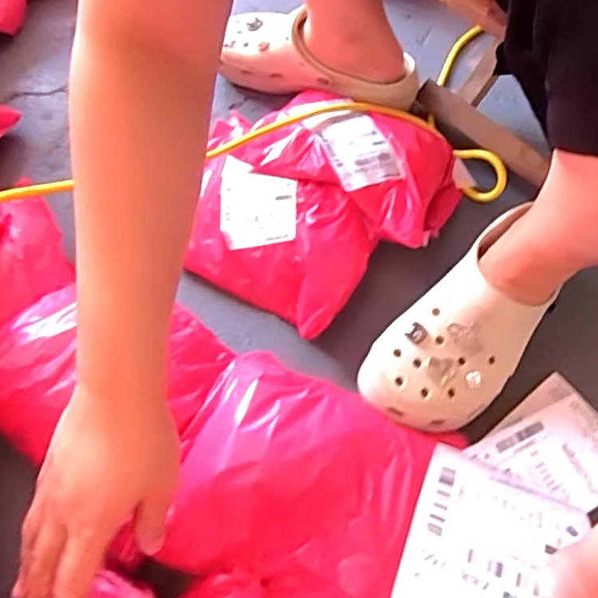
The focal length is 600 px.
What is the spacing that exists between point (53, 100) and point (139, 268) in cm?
47.8

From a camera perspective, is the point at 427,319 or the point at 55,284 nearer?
the point at 427,319

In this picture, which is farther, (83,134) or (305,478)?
(305,478)

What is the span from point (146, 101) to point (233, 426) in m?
0.259

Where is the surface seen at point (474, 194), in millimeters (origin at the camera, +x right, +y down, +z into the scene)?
(198, -118, 629)

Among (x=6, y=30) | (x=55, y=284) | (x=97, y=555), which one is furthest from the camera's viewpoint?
(x=6, y=30)

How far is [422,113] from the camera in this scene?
69.3cm

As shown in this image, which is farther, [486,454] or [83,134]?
[486,454]

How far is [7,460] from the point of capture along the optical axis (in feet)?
1.989

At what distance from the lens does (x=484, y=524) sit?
0.288 meters

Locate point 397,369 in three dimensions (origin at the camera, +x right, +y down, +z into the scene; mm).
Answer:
(85, 51, 496)

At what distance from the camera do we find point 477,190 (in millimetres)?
627

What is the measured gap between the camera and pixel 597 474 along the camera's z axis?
49.9 cm

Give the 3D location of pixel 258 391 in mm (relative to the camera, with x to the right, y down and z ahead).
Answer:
(-26, 65, 501)

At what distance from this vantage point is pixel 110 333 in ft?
1.264

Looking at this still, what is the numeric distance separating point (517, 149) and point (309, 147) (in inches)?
9.39

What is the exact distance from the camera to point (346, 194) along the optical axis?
1.913 ft

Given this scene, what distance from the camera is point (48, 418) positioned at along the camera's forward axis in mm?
524

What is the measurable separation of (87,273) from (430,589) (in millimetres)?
250

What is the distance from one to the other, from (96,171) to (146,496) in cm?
20.6

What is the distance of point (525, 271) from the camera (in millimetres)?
453

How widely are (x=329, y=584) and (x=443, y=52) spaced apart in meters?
0.626

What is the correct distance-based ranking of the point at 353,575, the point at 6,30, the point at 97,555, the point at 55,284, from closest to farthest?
the point at 97,555 → the point at 353,575 → the point at 55,284 → the point at 6,30
